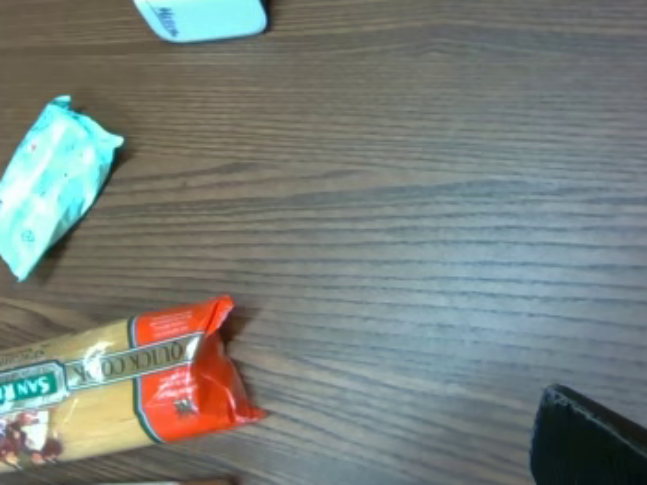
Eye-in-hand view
To bring the tool in line with the spaghetti packet at column 124, row 386, nudge it left.
To bring the tool in line with the teal packet at column 58, row 166, nudge it left.
For the fingertips to be even with the teal packet at column 58, row 166, the arm must advance 33 cm.
To be level with the spaghetti packet at column 124, row 386, the gripper must still advance 20 cm.
